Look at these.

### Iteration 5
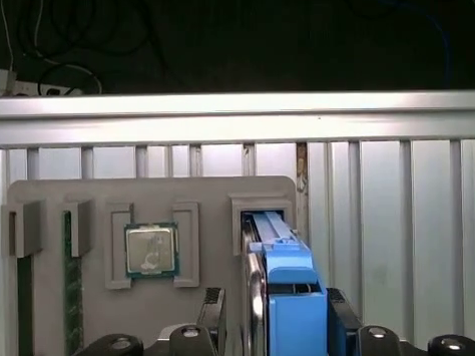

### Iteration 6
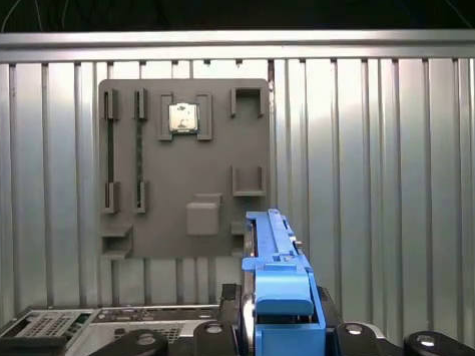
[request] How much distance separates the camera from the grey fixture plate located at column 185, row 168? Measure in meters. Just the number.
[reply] 0.484
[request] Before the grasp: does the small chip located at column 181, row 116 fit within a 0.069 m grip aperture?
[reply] Yes.
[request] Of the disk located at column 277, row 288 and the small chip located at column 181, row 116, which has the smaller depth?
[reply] disk
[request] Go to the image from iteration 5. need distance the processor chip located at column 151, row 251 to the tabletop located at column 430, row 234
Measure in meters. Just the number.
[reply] 0.209
